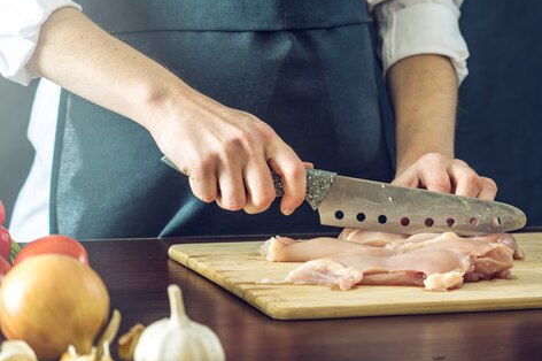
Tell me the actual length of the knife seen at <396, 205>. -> Approximately 1.1 feet.
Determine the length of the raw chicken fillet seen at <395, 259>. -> Approximately 0.7 feet.
